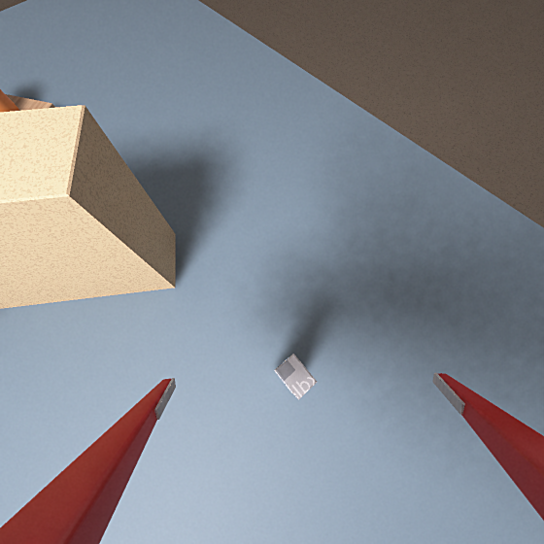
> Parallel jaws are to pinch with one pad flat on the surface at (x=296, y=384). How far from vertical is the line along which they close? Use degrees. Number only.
1
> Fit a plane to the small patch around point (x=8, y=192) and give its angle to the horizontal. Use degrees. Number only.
0
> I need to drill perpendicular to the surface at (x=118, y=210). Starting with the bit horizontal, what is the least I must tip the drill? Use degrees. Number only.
0
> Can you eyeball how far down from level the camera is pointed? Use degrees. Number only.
69
